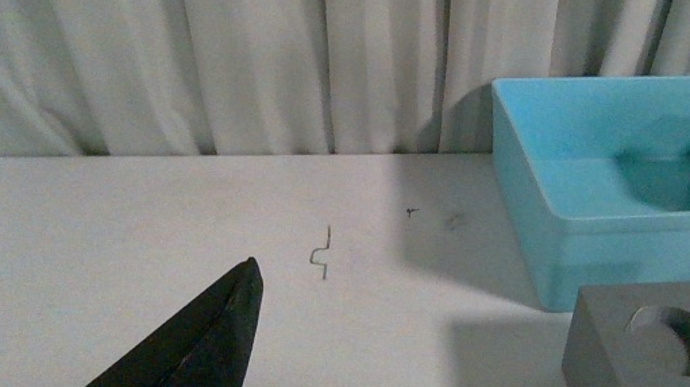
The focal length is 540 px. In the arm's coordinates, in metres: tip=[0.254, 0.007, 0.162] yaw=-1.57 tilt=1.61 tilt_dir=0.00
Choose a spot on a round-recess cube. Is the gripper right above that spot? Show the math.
Round-recess cube: pixel (638, 370)
Going straight down, the gripper lands: below the image
Error right in the image ≈ 0.115 m
Error up in the image ≈ 0.119 m
Image right, in the arm's axes = (cos(yaw), sin(yaw)) = (cos(-1.57), sin(-1.57)) = (0.001, -1.000)
Image up, in the arm's axes = (-sin(yaw), cos(yaw)) = (1.000, 0.001)
Move = error right · image right + error up · image up = 0.115 · (0.001, -1.000) + 0.119 · (1.000, 0.001) = (0.119, -0.115) m
Target = tip + move = (0.254, 0.007) + (0.119, -0.115) = (0.373, -0.108) m
Distance to move = √(0.119² + (-0.115)²) = 0.165 m
Lined up (within 0.02 m)? 0.165 ≥ 0.02, so no
